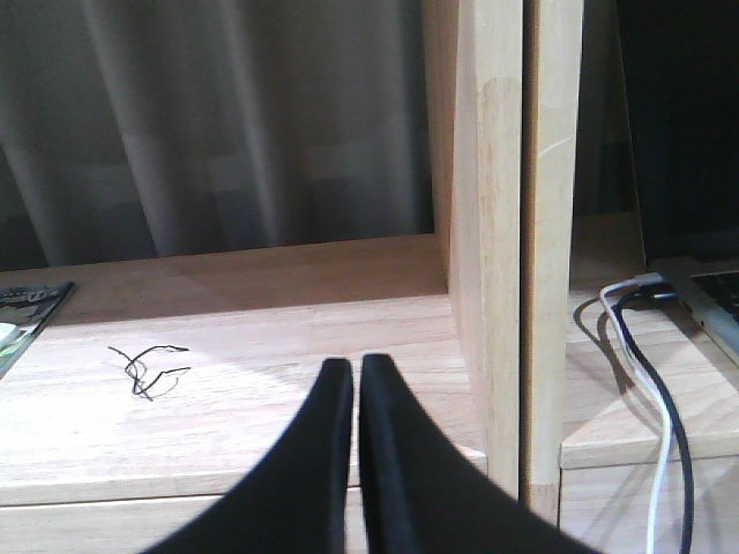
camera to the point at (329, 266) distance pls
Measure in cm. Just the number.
55.8
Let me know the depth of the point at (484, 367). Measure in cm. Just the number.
29.8
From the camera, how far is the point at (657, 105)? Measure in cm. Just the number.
45.1
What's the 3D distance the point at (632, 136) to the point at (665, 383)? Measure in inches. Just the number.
8.0
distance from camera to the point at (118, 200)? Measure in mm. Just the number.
656
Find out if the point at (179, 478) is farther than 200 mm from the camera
Yep
